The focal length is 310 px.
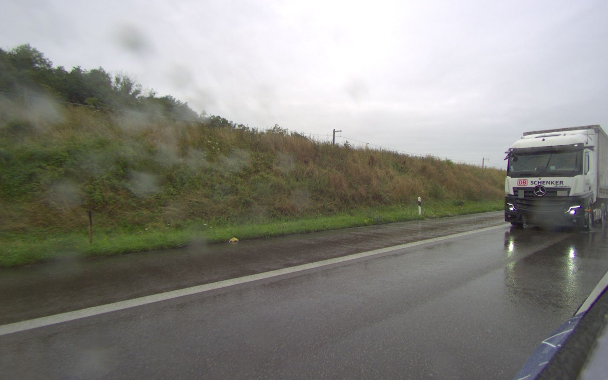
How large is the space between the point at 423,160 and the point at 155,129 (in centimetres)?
2654

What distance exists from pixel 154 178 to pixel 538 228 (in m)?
14.7

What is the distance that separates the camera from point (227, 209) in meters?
12.8

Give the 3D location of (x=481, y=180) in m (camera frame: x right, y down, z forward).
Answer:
(18.60, -0.58, 32.18)

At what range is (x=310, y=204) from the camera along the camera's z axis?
16.2m

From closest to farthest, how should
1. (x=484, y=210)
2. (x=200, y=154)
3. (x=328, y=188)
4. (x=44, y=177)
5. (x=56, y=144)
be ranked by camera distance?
(x=44, y=177), (x=56, y=144), (x=200, y=154), (x=328, y=188), (x=484, y=210)

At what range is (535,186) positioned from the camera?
11.8 m

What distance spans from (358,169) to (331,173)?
3.33 meters

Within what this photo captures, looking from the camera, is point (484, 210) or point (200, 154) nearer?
point (200, 154)

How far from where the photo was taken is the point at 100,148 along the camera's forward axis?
1207cm

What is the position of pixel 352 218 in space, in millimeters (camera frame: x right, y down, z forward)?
(2295, 1336, 13675)

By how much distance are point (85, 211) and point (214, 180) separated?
5208 millimetres

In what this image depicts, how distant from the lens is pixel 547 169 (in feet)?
38.0

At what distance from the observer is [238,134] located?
18876mm

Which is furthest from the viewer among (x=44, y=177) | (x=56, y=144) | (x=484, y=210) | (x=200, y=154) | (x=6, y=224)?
(x=484, y=210)

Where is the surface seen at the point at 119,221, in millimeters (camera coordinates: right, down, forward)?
(-5877, 1094, 10220)

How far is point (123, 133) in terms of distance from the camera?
548 inches

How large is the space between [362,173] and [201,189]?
37.7 feet

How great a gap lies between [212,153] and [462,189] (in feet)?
75.9

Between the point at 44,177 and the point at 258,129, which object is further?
the point at 258,129

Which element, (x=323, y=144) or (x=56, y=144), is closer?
(x=56, y=144)

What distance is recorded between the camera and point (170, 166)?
13.7 m

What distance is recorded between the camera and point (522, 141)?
40.9 feet
